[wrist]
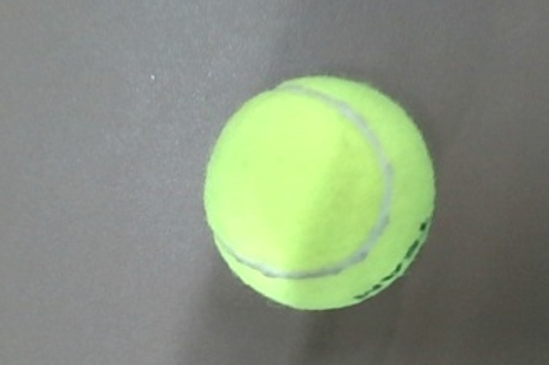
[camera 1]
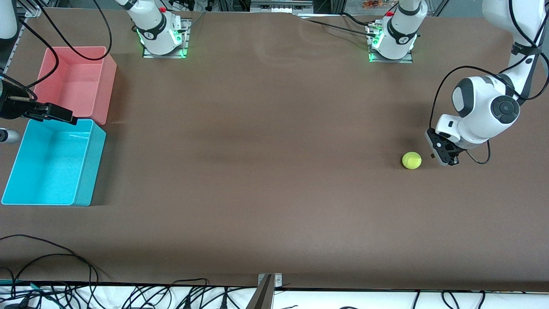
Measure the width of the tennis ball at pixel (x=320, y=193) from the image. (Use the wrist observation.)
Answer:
7 cm.
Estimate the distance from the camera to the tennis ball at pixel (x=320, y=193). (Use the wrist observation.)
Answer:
17 cm.
